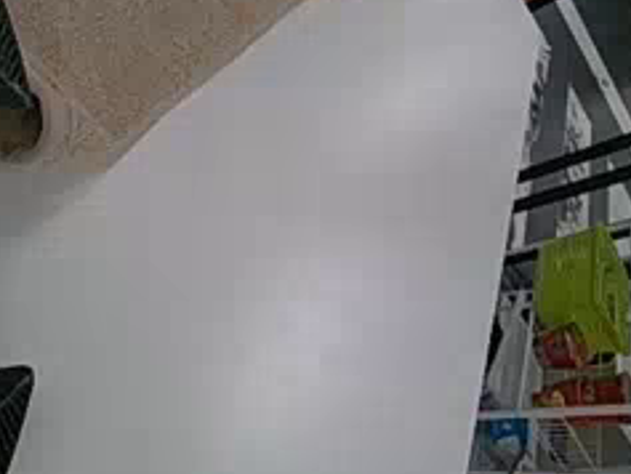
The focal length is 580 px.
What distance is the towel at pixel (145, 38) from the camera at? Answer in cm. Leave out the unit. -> 31.8
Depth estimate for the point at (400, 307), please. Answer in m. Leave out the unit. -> 0.450
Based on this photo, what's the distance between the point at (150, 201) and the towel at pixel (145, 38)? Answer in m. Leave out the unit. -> 0.097
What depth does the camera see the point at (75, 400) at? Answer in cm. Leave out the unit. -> 23.9
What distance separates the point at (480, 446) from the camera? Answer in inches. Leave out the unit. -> 68.4
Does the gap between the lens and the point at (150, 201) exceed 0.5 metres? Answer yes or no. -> no
